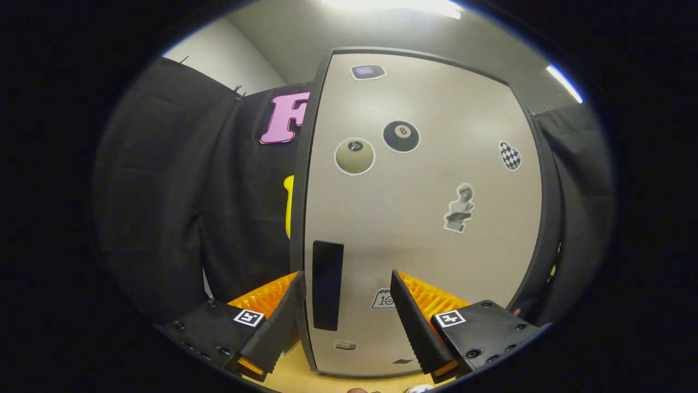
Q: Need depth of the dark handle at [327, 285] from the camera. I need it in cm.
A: 18.5
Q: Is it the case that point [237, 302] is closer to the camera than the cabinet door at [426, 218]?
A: Yes
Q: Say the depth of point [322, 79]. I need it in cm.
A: 19.9
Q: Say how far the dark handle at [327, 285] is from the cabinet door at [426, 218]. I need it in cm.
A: 14.2
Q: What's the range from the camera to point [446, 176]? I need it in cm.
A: 18.3
